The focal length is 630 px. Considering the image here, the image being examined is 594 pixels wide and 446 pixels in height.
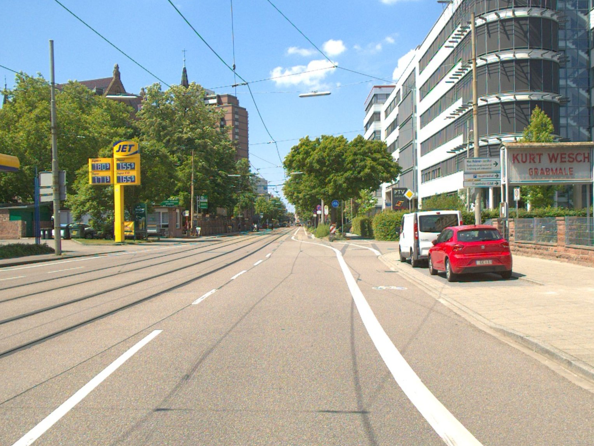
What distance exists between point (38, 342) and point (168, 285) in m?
7.77

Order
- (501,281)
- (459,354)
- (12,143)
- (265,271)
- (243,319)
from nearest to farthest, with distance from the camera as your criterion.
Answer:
(459,354), (243,319), (501,281), (265,271), (12,143)

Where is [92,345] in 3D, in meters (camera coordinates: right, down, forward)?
(-2.62, 1.49, 8.11)

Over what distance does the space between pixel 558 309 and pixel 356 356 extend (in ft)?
16.1

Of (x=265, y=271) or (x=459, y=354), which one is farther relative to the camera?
(x=265, y=271)

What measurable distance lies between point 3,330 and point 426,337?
20.6 feet

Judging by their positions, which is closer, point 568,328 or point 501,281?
point 568,328

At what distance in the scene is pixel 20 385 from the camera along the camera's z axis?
6117 millimetres

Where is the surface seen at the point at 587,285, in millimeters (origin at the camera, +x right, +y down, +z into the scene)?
(6358, 1308, 13539)

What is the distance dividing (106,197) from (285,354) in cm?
5184

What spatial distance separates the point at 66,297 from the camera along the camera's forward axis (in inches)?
555

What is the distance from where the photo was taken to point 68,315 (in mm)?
11205

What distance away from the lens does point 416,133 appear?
250ft

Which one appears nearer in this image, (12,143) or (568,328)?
(568,328)

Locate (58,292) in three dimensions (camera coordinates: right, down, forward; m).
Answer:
(-5.70, 1.59, 15.20)

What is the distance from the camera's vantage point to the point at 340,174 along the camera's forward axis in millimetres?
53832

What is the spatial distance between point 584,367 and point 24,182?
6991 cm

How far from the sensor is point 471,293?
13.7m

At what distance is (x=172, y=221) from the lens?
72.5 metres

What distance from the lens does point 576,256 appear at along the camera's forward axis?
1880 centimetres

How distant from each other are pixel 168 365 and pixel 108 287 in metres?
9.86

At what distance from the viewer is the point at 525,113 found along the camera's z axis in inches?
1901

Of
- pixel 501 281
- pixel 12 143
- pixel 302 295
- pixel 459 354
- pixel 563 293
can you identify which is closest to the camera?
pixel 459 354
